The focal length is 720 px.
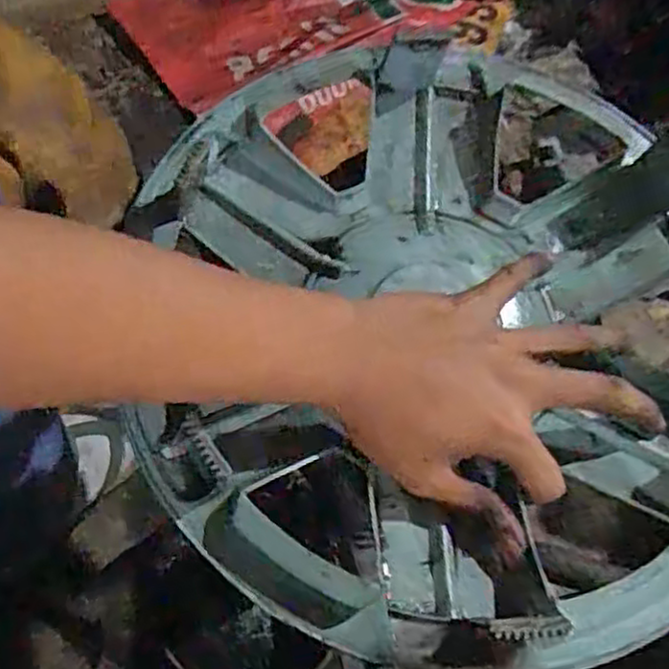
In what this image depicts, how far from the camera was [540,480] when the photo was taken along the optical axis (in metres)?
0.38

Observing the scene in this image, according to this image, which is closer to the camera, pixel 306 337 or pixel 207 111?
pixel 306 337

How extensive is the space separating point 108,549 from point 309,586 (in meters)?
0.47

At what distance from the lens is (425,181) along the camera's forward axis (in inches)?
18.10

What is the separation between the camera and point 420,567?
0.38 m

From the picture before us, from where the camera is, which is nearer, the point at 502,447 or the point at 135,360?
the point at 135,360

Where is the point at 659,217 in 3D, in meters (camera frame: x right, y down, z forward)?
(0.181, -0.067, 0.466)

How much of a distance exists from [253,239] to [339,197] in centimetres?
5.9

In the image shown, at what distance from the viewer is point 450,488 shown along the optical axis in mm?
373

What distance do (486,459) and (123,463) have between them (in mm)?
487

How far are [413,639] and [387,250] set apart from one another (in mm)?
212

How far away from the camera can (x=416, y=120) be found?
46.8 centimetres

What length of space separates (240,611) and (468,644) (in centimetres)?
44.8

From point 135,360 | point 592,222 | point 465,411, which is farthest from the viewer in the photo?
point 592,222

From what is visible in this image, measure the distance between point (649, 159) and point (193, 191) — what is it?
265mm

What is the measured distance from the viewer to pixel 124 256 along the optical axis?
26.0 centimetres

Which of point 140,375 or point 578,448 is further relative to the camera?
point 578,448

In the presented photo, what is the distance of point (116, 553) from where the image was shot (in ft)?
2.42

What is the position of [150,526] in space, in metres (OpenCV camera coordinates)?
(-0.198, 0.208, 0.748)

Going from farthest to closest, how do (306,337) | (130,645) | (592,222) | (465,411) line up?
(130,645) → (592,222) → (465,411) → (306,337)

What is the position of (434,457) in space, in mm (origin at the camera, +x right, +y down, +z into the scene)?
(46, 60, 365)

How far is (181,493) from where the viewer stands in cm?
35.0

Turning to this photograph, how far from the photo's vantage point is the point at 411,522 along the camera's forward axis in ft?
1.26
